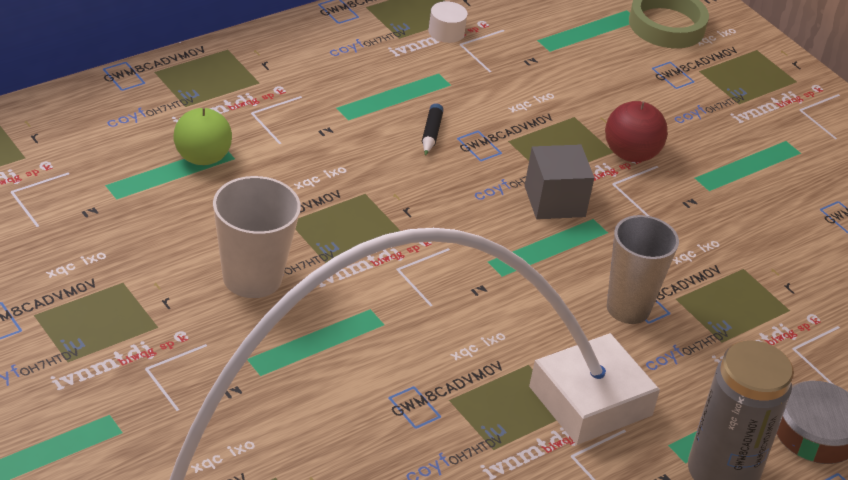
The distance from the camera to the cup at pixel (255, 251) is 177 centimetres.
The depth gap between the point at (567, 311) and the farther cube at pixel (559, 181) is 29 centimetres.
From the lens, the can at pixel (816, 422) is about 173 centimetres away.
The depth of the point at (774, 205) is 203 centimetres.
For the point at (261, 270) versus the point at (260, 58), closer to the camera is the point at (261, 270).
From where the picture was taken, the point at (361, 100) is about 209 centimetres away.
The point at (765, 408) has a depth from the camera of 161 centimetres.
